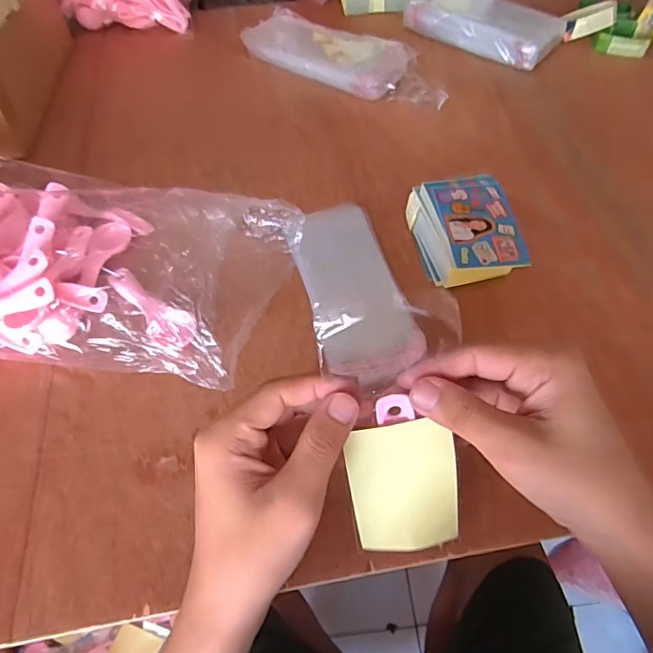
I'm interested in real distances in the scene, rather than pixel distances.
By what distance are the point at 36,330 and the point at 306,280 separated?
0.763ft

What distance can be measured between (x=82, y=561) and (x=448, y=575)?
1.957 ft

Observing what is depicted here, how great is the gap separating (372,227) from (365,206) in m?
0.035

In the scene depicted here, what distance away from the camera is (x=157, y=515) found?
340 mm

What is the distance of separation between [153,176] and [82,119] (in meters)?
0.163

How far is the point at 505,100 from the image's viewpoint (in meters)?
0.616

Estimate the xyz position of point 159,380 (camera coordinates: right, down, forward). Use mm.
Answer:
(-133, 43, 391)

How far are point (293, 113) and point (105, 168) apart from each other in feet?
0.755

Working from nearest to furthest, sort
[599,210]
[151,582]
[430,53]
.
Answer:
1. [151,582]
2. [599,210]
3. [430,53]

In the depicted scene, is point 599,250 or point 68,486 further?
point 599,250

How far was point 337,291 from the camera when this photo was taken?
1.430 feet

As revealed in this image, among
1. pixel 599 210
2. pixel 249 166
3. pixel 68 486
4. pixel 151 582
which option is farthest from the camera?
pixel 249 166

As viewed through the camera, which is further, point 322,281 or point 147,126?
point 147,126

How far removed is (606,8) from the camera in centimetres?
66.8

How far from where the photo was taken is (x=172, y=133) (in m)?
0.585

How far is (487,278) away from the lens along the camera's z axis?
44.3 centimetres

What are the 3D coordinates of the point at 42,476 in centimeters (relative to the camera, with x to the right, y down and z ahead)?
(-20.4, 10.8, 35.1)

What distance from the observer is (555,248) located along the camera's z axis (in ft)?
1.548

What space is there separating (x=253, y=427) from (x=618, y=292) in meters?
0.368

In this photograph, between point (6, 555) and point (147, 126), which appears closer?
point (6, 555)

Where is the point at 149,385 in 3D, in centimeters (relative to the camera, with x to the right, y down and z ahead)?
(-14.1, 4.7, 39.0)

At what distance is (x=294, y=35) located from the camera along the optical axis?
0.670 m

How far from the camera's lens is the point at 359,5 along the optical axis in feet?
2.484
